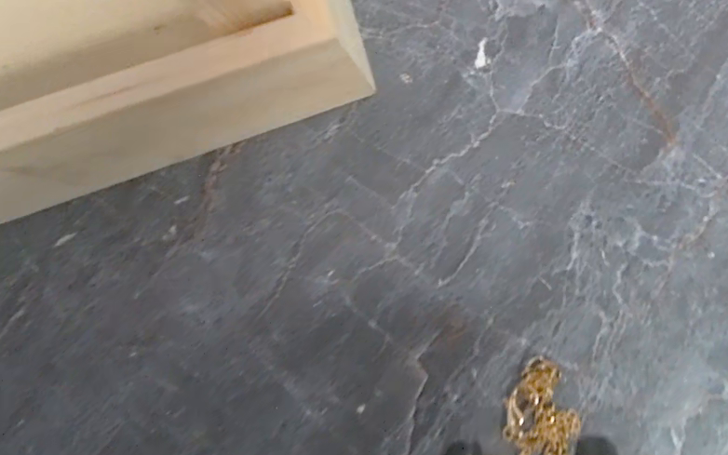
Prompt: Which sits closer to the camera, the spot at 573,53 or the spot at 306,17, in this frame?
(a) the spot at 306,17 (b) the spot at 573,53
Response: (a) the spot at 306,17

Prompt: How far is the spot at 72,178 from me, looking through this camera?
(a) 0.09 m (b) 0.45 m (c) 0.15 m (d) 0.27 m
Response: (c) 0.15 m

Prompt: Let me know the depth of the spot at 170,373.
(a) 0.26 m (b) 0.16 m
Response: (b) 0.16 m

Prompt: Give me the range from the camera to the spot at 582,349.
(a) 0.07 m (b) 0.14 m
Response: (b) 0.14 m

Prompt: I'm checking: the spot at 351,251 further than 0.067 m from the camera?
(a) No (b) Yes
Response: (b) Yes

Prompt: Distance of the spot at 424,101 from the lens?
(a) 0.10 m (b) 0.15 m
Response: (b) 0.15 m

